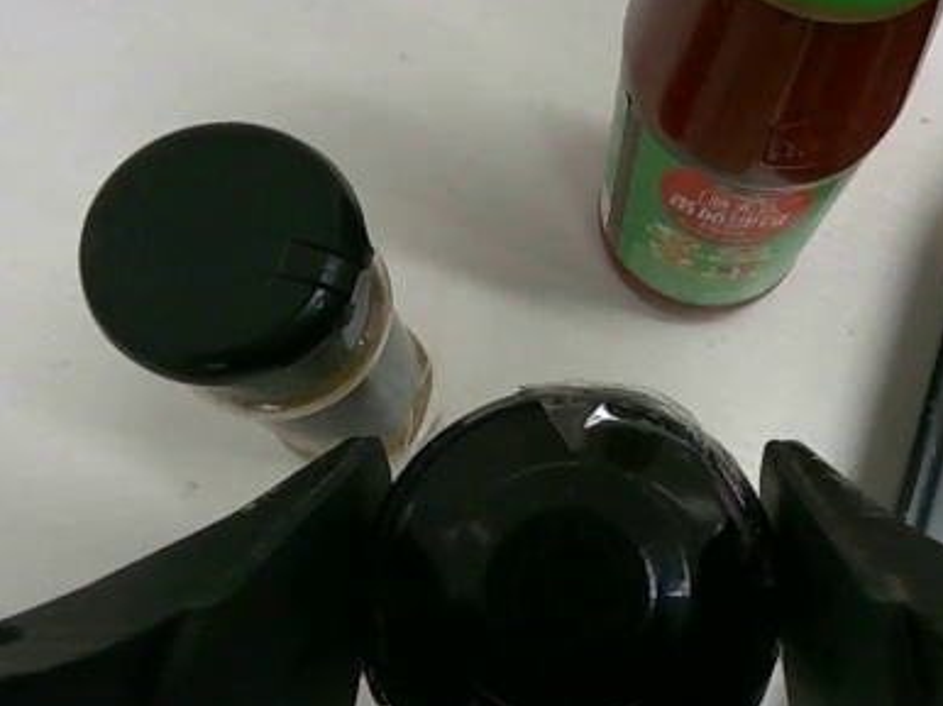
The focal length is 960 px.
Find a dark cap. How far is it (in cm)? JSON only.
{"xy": [223, 240], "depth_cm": 13.8}
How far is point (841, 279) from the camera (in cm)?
25.7
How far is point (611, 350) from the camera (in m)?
0.25
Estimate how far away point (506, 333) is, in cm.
24.6
